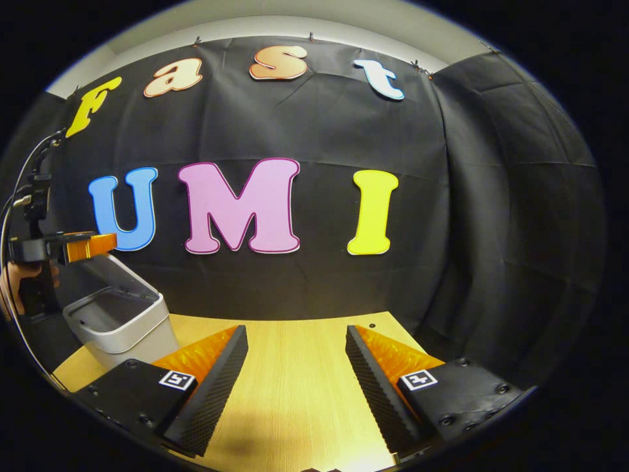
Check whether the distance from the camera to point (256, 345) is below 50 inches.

yes

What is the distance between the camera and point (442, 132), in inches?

Its depth is about 24.5 inches.

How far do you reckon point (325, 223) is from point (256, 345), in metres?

About 0.462 metres, straight-line.

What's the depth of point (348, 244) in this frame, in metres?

Estimated at 0.631 metres.

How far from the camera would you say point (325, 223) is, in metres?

It's about 0.597 metres away.

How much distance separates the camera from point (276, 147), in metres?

That's 0.518 metres.

